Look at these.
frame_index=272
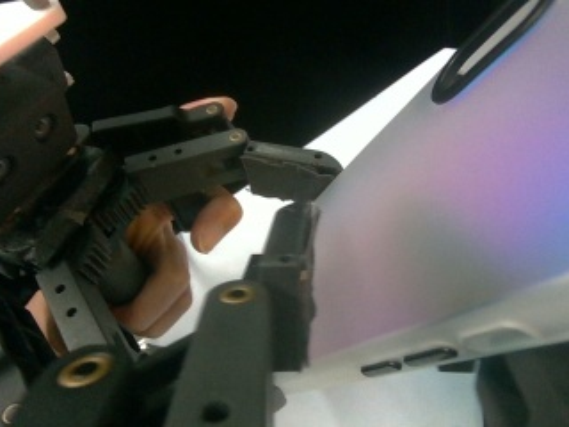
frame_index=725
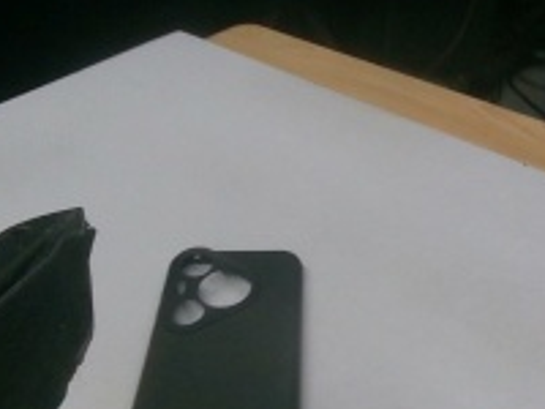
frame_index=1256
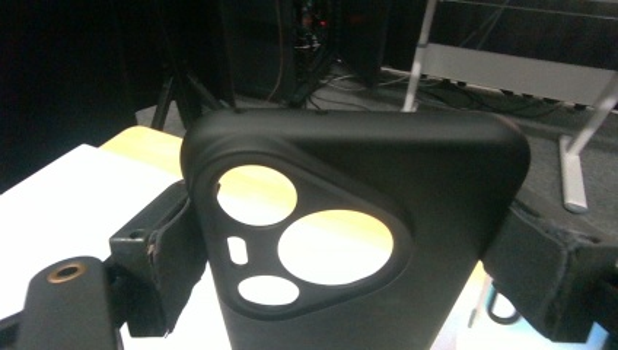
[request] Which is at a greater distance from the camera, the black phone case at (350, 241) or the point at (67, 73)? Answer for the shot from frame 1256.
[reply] point at (67, 73)
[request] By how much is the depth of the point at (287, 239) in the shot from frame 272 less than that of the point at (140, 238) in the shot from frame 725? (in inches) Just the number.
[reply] 11.6
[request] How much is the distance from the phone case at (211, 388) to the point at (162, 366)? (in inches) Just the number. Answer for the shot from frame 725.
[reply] 1.1
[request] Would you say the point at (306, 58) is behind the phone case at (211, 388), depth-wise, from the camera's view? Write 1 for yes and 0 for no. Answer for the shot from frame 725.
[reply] 1
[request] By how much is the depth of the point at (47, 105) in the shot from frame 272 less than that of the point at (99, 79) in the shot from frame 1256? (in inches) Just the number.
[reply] 42.7
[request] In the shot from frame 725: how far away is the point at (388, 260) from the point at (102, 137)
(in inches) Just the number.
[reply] 10.3
